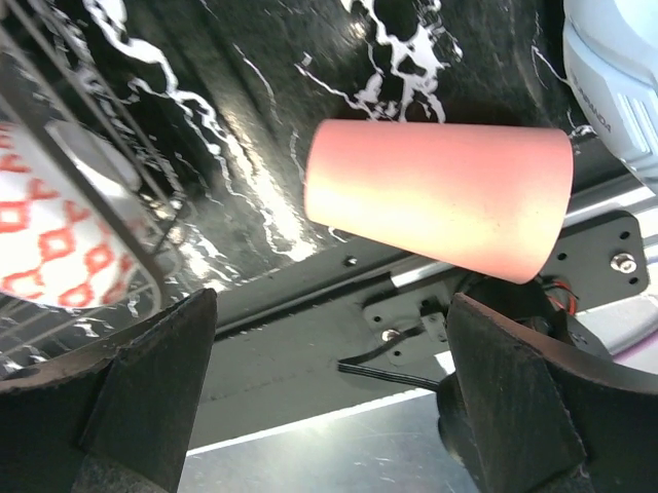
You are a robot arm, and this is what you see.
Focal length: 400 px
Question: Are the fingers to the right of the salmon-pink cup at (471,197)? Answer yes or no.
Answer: no

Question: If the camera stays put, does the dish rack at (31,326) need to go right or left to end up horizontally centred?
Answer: right

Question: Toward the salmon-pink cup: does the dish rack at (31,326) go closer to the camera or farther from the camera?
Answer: closer

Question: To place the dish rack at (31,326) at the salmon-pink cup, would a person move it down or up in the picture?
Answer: up

